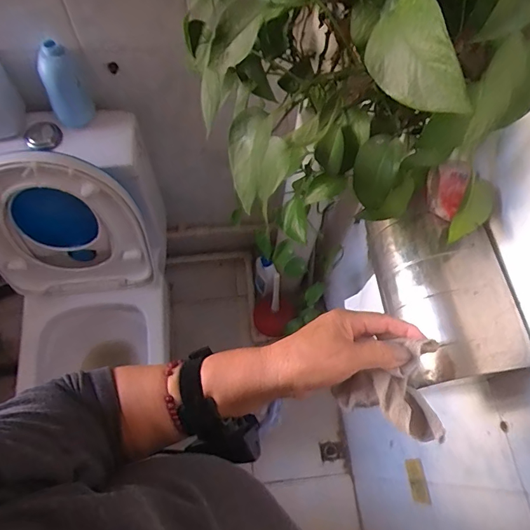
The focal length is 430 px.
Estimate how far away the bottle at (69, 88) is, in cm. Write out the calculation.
Endpoints: (45, 39), (81, 127)
Real size ≈ 18.8 cm
Apparent size = sqrt((81 - 45)^2 + (127 - 39)^2) = 95 px
Distance = focal length * real size / apparent size = 430 * 18.8 / 95 = 85.1 cm
